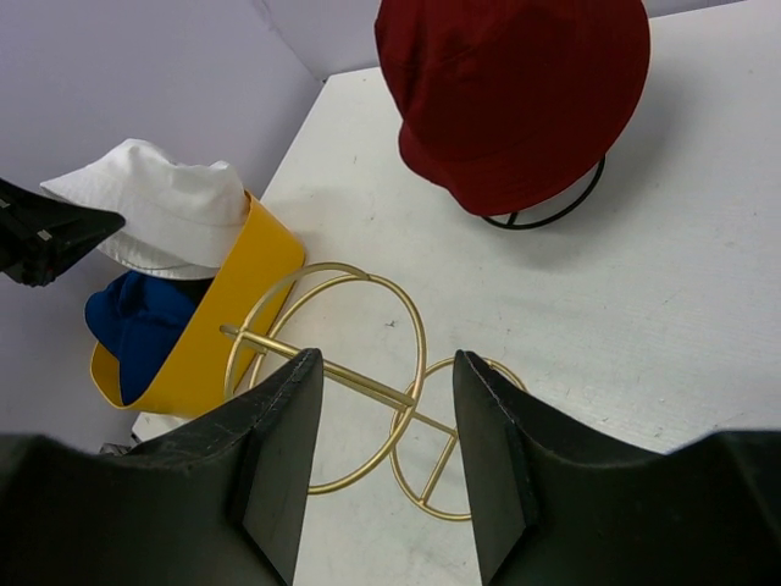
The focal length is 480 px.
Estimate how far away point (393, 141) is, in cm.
68.5
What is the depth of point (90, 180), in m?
0.519
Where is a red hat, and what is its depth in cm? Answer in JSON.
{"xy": [516, 92], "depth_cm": 33.8}
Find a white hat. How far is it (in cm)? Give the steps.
Position in the image: (186, 213)
Opposite edges: (127, 265), (157, 148)
Apparent span = √((157 - 127)² + (265 - 148)²) = 121 px
Real span ≈ 13.7 cm
Depth = focal length · real span / apparent span = 480 · 13.7 / 121 = 54.3 cm
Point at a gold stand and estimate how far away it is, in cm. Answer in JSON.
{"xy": [405, 402], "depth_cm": 25.4}
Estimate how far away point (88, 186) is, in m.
0.516
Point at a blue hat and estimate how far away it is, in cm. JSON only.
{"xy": [139, 318], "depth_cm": 60.7}
